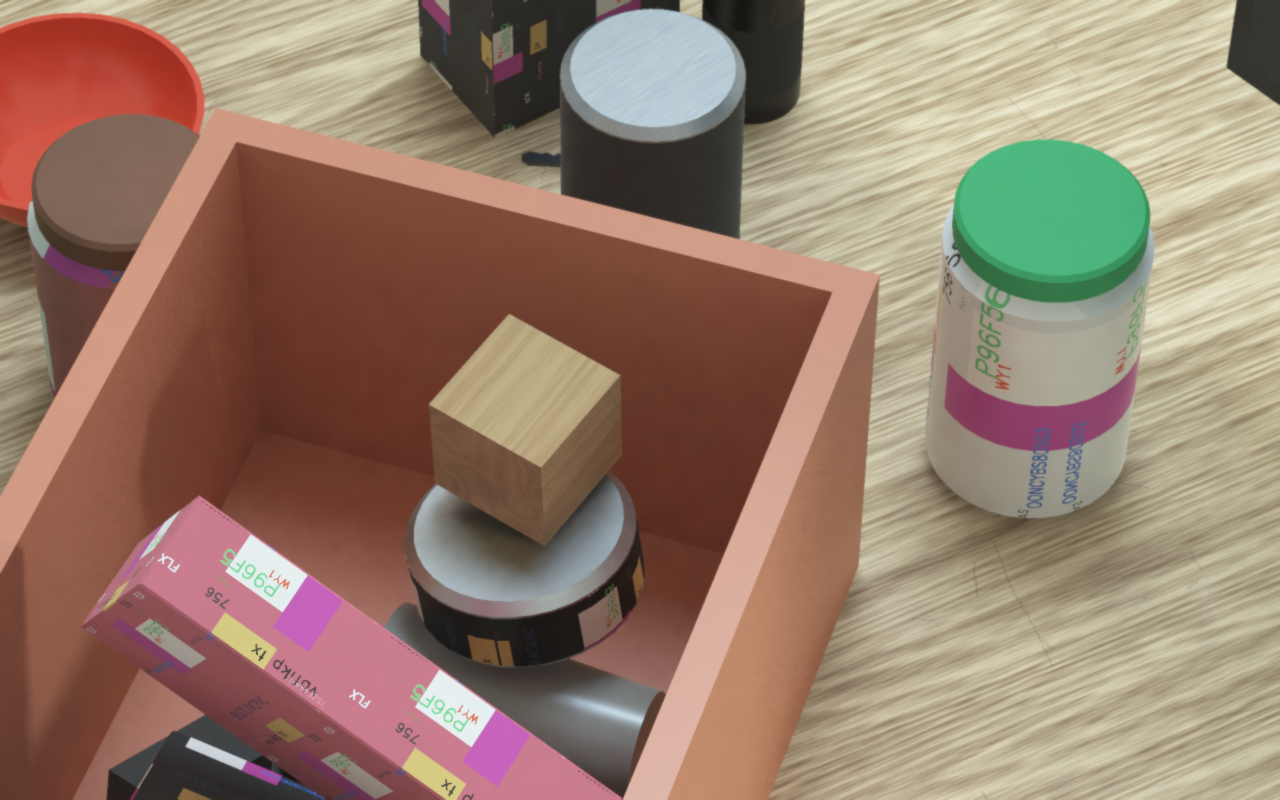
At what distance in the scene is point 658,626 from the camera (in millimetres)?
1733

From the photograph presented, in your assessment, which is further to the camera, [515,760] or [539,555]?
[539,555]

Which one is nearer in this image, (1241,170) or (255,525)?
(255,525)

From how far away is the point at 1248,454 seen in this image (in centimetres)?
179.6

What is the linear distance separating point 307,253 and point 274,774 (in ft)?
0.740

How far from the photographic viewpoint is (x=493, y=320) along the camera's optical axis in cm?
169.7

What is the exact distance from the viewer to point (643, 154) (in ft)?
5.791

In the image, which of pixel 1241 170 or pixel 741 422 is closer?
pixel 741 422

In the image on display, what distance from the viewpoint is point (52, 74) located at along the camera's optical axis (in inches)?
75.01

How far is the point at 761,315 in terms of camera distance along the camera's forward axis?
64.74 inches

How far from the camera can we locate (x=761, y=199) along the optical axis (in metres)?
1.885

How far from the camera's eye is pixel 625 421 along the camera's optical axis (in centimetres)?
171.6

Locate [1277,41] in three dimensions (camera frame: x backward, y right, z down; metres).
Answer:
(-1.726, 0.246, -0.138)

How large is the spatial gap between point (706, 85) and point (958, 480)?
186 mm

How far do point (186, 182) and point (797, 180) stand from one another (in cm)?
33.4

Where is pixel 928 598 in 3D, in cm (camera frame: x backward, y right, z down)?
(-174.7, 11.3, 7.7)

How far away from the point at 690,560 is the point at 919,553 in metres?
0.091
